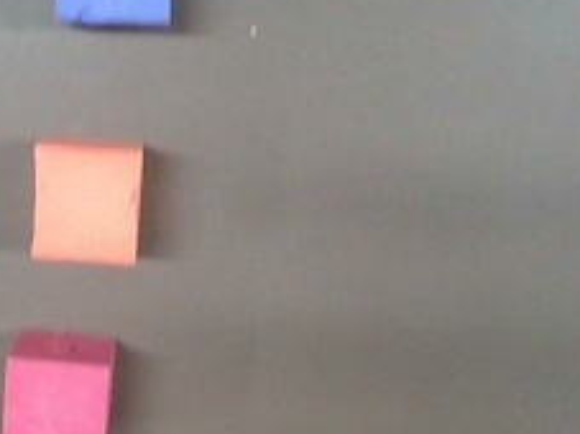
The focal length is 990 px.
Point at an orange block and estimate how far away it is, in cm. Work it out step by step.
Position in the image: (88, 185)
Opposite edges: (84, 260), (90, 140)
Apparent size = √((90 − 84)² + (260 − 140)²) = 120 px
Physical size ≈ 6.7 cm
Distance = focal length × physical size ÷ apparent size = 990 × 6.7 ÷ 120 = 55.3 cm
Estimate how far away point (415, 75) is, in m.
0.594
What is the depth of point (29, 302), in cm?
62.0
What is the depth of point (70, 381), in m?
0.570
